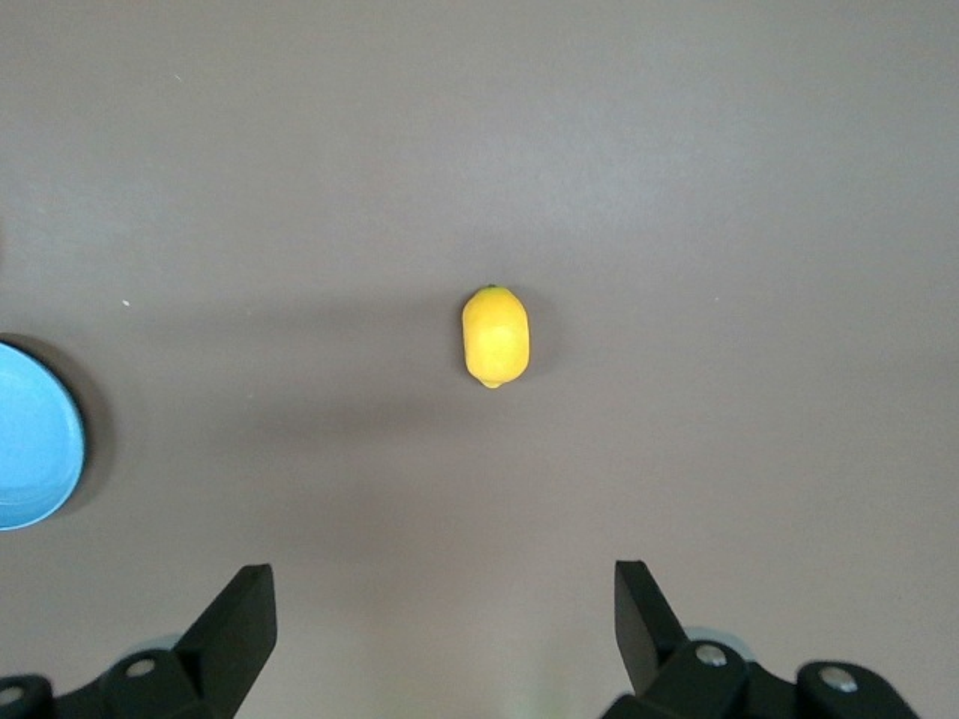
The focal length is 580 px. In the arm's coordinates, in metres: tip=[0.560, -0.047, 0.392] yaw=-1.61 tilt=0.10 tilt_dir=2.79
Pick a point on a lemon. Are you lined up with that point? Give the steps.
Lemon: pixel (496, 336)
Where the gripper would land: (478, 348)
Gap right in the picture ≈ 0.016 m
Gap up in the picture ≈ 0.011 m
Picture right, in the arm's axes = (cos(yaw), sin(yaw)) = (cos(-1.61), sin(-1.61)) = (-0.039, -0.999)
Picture up, in the arm's axes = (-sin(yaw), cos(yaw)) = (0.999, -0.039)
Move = gap right * picture right + gap up * picture up = 0.016 * (-0.039, -0.999) + 0.011 * (0.999, -0.039) = (0.010, -0.016) m
Target = tip + move = (0.560, -0.047) + (0.010, -0.016) = (0.570, -0.063) m
Distance to move = sqrt(0.010^2 + (-0.016)^2) = 0.019 m
Lined up (within 0.02 m)? 0.019 < 0.02, so yes
